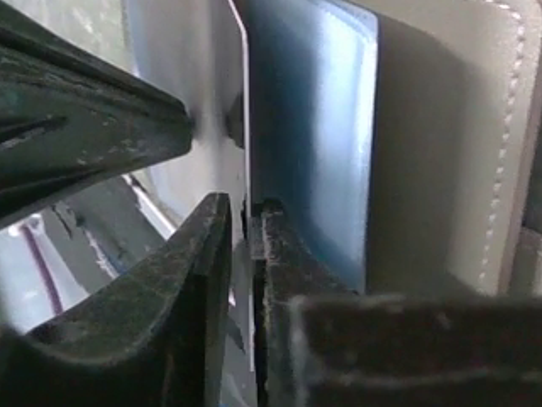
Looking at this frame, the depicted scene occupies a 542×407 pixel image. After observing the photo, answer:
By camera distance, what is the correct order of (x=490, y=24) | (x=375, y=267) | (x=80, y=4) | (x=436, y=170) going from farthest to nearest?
(x=80, y=4) → (x=375, y=267) → (x=436, y=170) → (x=490, y=24)

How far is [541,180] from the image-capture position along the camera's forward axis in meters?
0.110

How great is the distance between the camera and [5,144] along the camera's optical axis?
6.55 inches

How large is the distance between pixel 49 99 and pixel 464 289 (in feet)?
0.349

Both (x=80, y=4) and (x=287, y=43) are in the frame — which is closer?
(x=287, y=43)

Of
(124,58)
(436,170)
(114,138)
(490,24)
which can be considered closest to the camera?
(490,24)

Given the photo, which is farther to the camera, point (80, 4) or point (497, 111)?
point (80, 4)

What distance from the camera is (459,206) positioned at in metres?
0.119

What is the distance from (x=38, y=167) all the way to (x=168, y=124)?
1.43 inches

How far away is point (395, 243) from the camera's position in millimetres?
139

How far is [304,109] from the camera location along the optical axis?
5.43 inches

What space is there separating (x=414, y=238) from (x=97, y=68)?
0.317ft

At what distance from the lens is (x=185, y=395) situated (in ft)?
0.290

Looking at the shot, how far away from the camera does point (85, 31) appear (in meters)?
0.276

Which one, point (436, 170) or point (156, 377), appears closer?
point (156, 377)

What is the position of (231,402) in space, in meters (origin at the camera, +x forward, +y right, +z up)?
(0.259, -0.015, -0.074)

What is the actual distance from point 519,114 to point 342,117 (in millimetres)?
34

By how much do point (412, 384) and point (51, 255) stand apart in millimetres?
449

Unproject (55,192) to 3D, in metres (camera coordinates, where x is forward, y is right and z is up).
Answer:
(0.183, -0.059, 0.003)

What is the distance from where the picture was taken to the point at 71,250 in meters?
0.392

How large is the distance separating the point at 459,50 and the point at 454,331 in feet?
0.274

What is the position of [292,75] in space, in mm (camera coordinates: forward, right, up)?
(140, 4, 27)

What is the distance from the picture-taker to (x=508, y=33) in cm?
9.7
